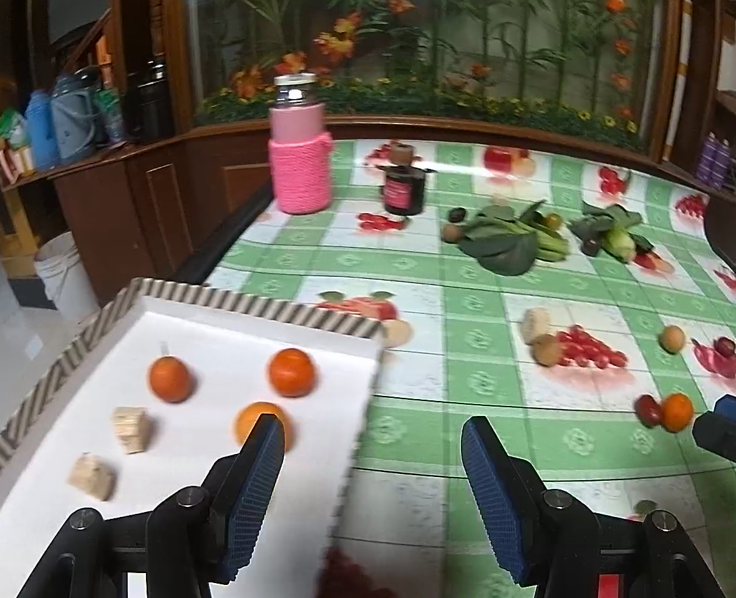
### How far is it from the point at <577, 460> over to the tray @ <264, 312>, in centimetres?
24.9 centimetres or so.

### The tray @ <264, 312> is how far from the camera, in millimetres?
Roughly 285 millimetres from the viewpoint.

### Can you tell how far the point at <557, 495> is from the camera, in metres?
Around 0.071 metres.

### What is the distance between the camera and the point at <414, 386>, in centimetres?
Maybe 26.9 centimetres.

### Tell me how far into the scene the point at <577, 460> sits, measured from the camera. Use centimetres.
21.2 centimetres from the camera.

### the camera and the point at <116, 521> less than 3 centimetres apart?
no

